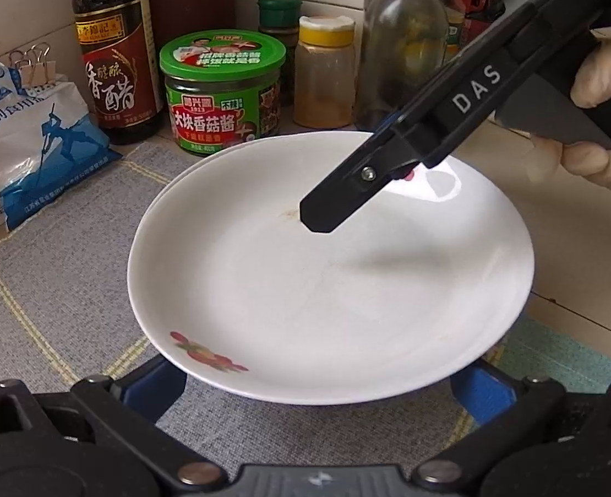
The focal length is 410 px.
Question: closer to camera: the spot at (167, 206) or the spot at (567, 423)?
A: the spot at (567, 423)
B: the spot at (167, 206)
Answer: A

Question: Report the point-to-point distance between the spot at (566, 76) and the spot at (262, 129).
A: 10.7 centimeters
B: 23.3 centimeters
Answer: B

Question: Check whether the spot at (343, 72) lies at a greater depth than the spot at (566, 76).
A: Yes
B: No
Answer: A

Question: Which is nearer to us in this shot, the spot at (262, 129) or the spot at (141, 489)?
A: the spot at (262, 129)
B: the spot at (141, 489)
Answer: B

